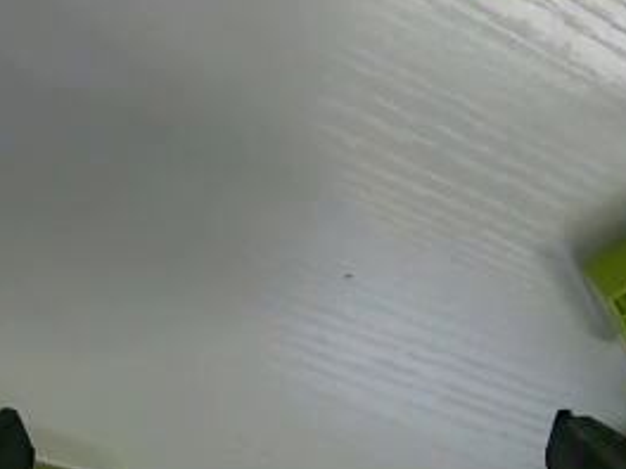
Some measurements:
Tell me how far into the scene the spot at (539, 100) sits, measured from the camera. Approximately 0.229 metres.
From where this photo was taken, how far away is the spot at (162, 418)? Approximately 0.252 metres.
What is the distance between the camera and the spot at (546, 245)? The camera is 0.244 metres from the spot at (546, 245).
